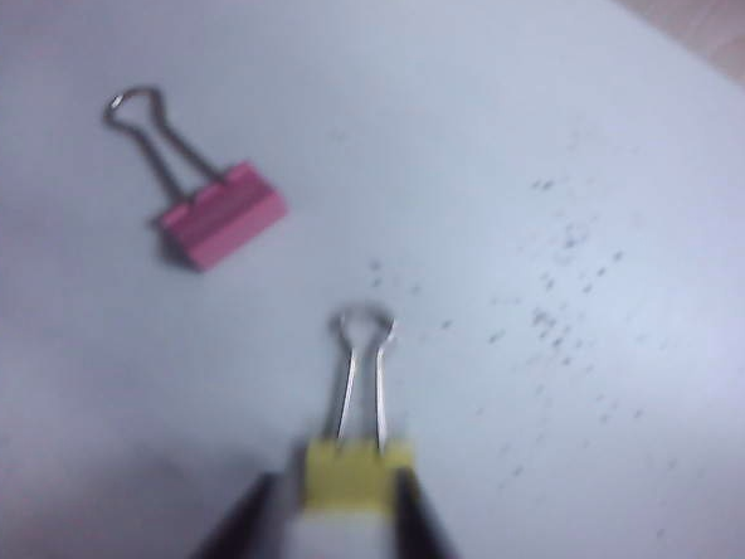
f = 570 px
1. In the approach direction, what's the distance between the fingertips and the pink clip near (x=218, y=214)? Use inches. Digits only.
2.3
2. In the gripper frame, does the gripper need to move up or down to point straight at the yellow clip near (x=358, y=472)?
down
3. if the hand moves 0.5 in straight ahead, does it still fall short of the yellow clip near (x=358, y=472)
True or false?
true
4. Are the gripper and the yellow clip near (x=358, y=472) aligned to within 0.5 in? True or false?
false
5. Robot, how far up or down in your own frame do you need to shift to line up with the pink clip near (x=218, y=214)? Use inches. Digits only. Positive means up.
0.9
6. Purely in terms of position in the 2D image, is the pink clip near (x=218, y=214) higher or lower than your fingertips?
higher
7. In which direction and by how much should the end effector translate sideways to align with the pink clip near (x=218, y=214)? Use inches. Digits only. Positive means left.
1.3
